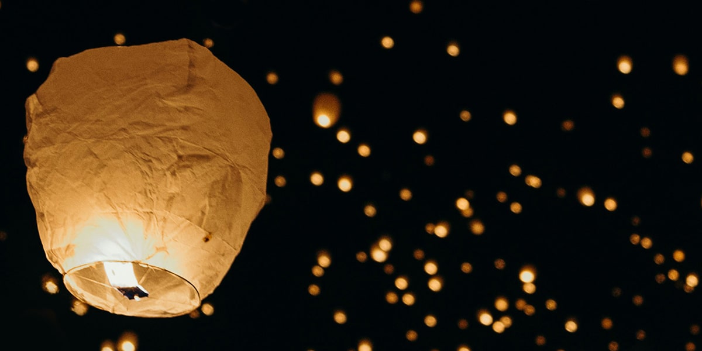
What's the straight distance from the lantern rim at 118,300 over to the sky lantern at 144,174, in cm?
About 55.9 cm
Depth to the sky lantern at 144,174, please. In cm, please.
About 246.0 cm
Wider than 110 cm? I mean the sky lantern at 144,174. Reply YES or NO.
NO
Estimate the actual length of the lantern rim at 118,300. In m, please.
About 0.400 m
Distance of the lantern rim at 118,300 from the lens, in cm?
About 284.8 cm
